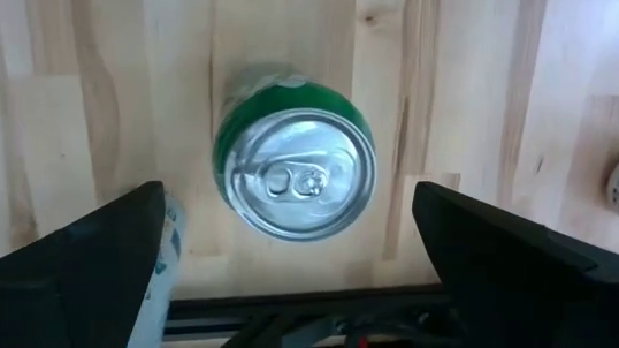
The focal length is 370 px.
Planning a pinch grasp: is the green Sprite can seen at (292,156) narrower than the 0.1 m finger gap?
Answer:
yes
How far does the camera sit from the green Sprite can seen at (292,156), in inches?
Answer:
5.2
